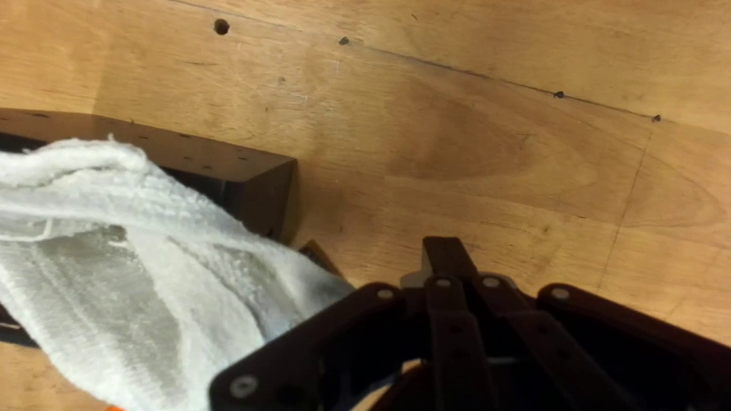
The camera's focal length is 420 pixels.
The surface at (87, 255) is 4.8 inches above the tabletop.
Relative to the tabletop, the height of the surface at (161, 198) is 6.2 inches.
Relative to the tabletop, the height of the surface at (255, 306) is 6.2 inches.
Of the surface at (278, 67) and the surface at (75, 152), the surface at (278, 67) is lower.
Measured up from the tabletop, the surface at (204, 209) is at 6.1 inches.
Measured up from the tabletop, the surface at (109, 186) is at 6.2 inches.
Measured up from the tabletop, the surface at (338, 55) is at 0.0 inches.
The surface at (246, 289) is 6.2 inches above the tabletop.
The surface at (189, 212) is 6.2 inches above the tabletop.
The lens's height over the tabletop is 11.1 inches.
